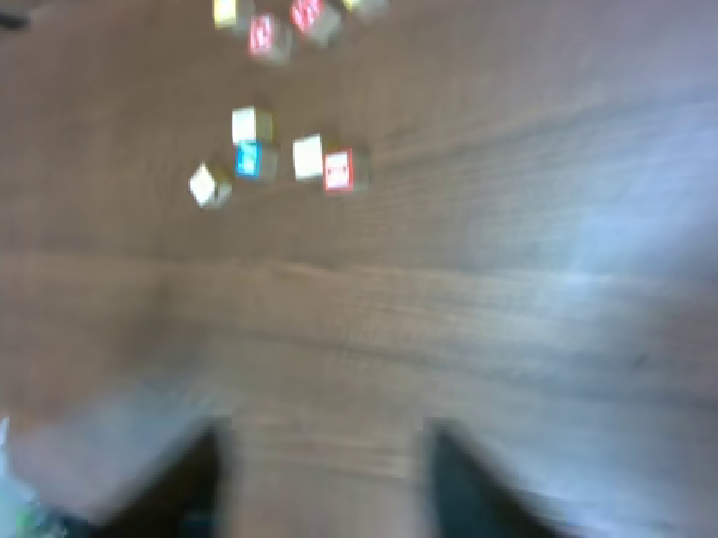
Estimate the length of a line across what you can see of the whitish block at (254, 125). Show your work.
Physical span ≈ 4.0 cm
Opposite edges: (232, 125), (272, 125)
Apparent span = 272 − 232 = 40 px
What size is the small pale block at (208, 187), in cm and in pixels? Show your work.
Physical span ≈ 4.3 cm
Opposite edges: (195, 174), (224, 202)
Apparent span = √((224 − 195)² + (202 − 174)²) = 40 px
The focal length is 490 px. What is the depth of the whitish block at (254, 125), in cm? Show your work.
Depth = focal length × physical span ÷ apparent span = 490 × 4.0 ÷ 40 = 49.0 cm
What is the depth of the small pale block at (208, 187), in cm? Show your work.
Depth = focal length × physical span ÷ apparent span = 490 × 4.3 ÷ 40 = 52.7 cm
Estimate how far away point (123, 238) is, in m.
0.66
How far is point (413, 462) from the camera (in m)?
0.42
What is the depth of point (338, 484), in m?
0.47
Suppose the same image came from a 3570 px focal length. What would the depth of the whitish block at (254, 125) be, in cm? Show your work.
Depth = focal length × physical span ÷ apparent span = 3570 × 4.0 ÷ 40 = 357.0 cm
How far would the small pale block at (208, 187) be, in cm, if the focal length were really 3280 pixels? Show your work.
Depth = focal length × physical span ÷ apparent span = 3280 × 4.3 ÷ 40 = 352.6 cm
